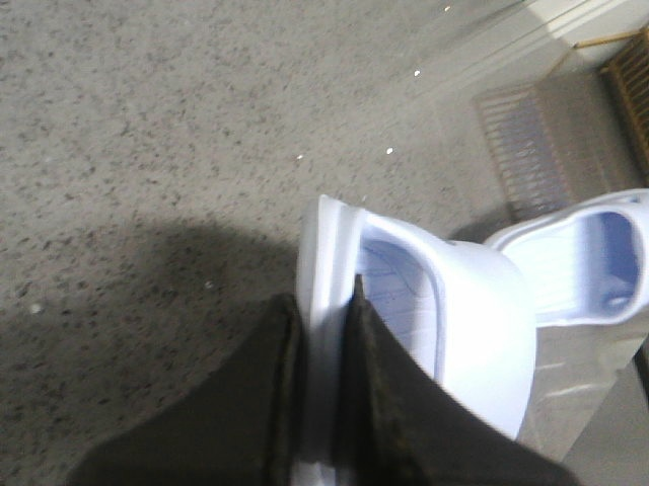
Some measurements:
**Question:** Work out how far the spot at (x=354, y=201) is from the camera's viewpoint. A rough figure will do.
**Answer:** Maybe 33 centimetres.

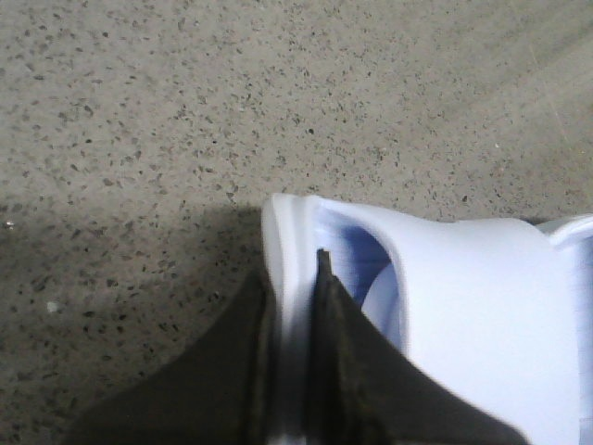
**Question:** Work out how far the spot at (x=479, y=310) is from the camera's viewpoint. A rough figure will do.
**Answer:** Maybe 17 centimetres.

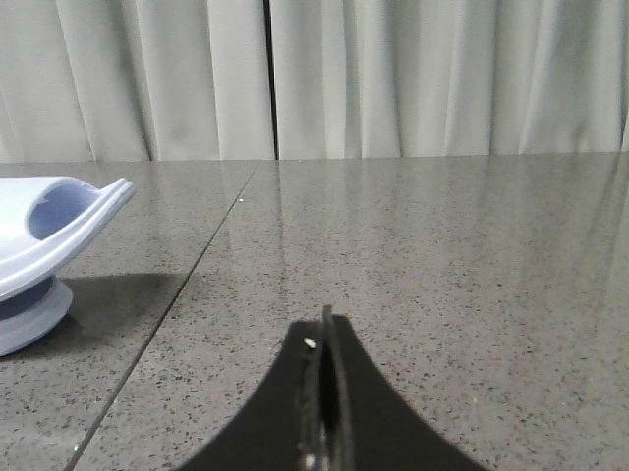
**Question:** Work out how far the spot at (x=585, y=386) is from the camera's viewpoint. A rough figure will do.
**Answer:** Maybe 25 centimetres.

